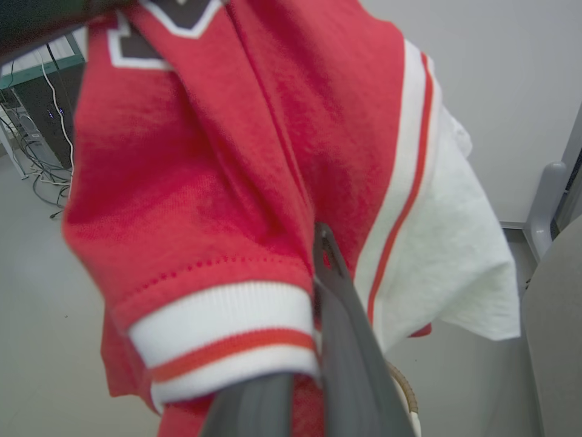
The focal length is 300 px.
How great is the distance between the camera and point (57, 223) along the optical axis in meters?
1.199

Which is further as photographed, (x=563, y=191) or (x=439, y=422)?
(x=563, y=191)

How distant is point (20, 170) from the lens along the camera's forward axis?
1654 millimetres

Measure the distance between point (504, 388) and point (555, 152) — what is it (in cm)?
46.3

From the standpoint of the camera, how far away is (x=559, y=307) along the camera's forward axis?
337mm

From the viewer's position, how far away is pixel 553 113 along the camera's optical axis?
0.506m

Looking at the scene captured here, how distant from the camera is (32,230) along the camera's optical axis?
3.935 ft

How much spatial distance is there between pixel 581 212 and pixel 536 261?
0.144 meters

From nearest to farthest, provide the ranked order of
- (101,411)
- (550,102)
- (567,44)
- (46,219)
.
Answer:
(567,44) → (550,102) → (101,411) → (46,219)

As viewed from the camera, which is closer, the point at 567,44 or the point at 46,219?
the point at 567,44

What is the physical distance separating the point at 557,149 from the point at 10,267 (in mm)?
1607

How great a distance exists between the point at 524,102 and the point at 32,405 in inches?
45.58

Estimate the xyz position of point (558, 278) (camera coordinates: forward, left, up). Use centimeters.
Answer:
(35.1, -34.7, -7.9)

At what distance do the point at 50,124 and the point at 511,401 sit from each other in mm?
1970

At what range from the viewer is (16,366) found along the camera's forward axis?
70.8 centimetres

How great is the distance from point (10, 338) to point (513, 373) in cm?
116.7

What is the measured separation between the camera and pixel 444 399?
48.6 centimetres

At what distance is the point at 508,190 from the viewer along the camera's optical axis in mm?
624

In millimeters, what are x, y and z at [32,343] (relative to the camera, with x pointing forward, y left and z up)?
(756, 649, -313)

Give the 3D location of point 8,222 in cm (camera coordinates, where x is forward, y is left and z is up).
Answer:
(129.9, 121.1, -1.7)

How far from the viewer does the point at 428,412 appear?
1.559 feet

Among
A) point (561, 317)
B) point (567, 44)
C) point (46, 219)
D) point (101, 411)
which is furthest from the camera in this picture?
point (46, 219)

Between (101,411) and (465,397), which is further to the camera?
(101,411)
